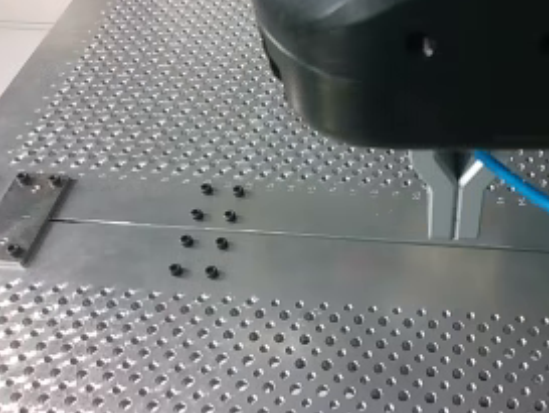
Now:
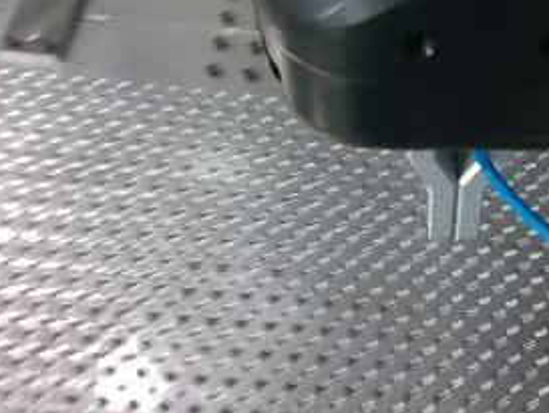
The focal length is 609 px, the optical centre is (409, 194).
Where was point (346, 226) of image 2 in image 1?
out of view
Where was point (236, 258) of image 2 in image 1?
out of view
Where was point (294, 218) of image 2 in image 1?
out of view
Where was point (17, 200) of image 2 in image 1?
out of view
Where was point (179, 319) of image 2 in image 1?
out of view
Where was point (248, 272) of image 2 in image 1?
out of view
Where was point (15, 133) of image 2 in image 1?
out of view
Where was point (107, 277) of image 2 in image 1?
out of view
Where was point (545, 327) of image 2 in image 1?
out of view
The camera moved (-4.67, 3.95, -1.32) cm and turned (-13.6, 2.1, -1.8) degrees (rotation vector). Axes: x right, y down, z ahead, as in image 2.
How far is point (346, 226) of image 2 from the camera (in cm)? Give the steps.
In image 1: out of view, so can't triangulate
Estimated depth ≈ 46.6 cm
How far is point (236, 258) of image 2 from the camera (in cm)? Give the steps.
In image 1: out of view, so can't triangulate
Estimated depth ≈ 44.9 cm
